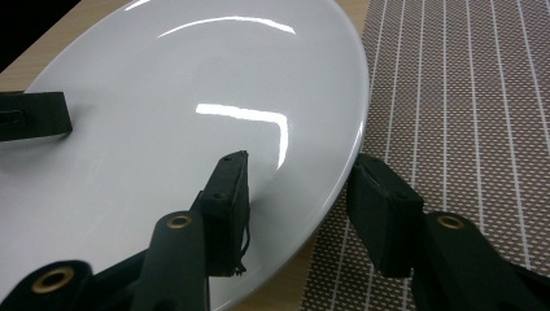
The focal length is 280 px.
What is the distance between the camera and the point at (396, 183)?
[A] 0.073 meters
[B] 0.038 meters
A
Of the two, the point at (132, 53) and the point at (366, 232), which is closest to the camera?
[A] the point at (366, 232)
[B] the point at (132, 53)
A
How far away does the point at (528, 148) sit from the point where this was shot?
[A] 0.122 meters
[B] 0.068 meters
A
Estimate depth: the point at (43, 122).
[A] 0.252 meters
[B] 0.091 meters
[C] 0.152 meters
C
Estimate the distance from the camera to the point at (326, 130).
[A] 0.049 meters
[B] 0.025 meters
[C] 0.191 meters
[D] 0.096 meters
D
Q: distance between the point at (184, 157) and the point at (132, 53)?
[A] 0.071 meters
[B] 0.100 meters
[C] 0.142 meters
B
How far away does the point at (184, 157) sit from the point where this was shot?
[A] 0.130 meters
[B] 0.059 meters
A
